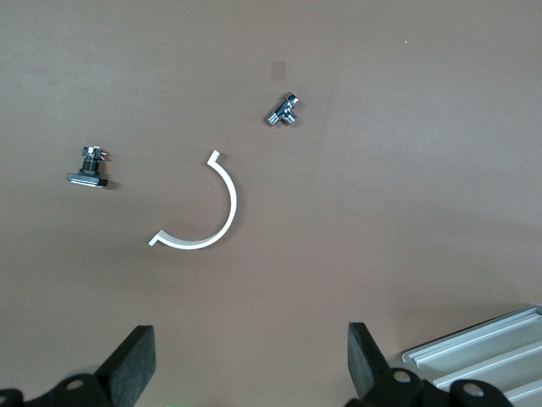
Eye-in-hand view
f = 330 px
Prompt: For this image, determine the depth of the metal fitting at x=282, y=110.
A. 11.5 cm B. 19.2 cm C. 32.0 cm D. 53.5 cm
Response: D

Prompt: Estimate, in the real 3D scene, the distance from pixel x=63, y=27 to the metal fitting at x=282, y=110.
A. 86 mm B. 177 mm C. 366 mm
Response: C

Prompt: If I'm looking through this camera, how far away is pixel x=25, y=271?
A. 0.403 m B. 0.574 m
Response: B

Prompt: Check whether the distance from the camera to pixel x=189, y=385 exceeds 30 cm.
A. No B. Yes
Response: B

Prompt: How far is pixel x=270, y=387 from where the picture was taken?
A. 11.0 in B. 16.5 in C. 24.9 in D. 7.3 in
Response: C

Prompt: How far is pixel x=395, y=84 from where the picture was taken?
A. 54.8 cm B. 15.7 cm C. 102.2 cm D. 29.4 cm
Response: A

